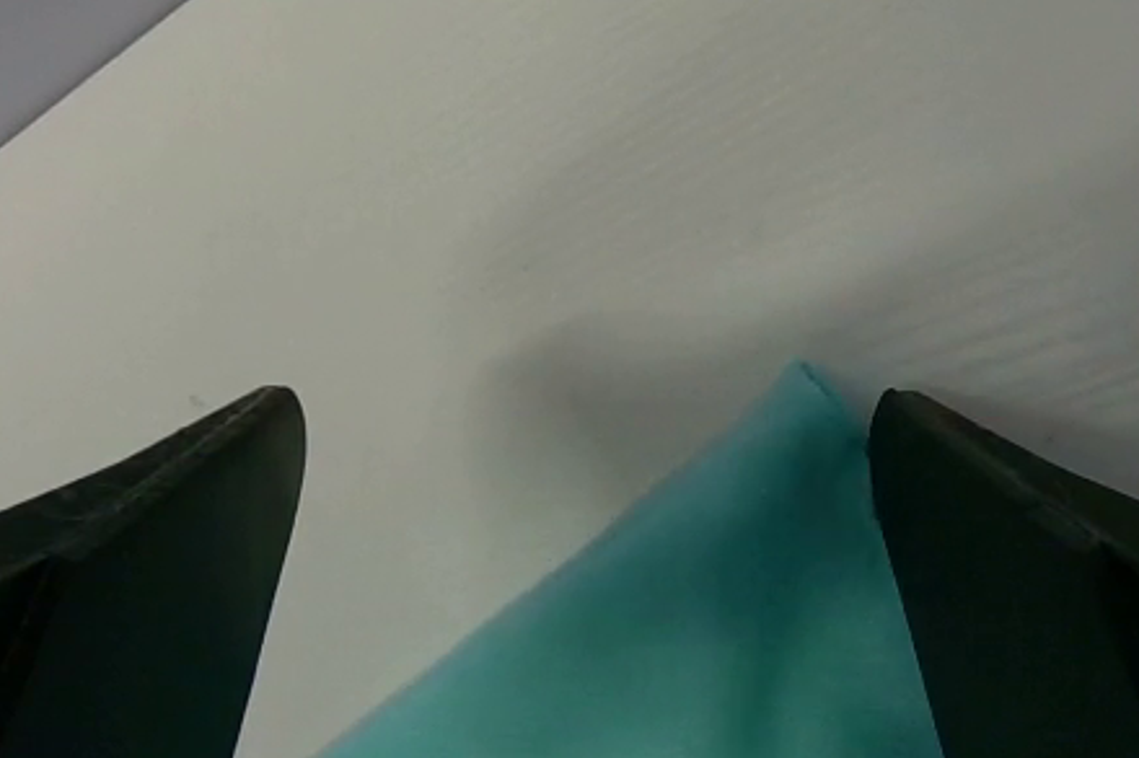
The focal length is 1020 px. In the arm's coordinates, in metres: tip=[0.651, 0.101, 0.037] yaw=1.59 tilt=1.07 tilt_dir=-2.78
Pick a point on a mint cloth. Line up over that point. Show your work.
Mint cloth: at (692, 712)
Spot straight below the gripper: (635, 394)
Error right in the picture: about 0.010 m
Error up in the picture: about -0.048 m
Picture right, in the arm's axes = (cos(yaw), sin(yaw)) = (cos(1.59), sin(1.59)) = (-0.019, 1.000)
Picture up, in the arm's axes = (-sin(yaw), cos(yaw)) = (-1.000, -0.019)
Move = error right * picture right + error up * picture up = 0.010 * (-0.019, 1.000) + (-0.048) * (-1.000, -0.019) = (0.048, 0.011) m
Target = tip + move = (0.651, 0.101) + (0.048, 0.011) = (0.699, 0.112) m
Length of the move = sqrt(0.048^2 + 0.011^2) = 0.049 m
Lined up already (within 0.02 m)? 0.049 >= 0.02, so no
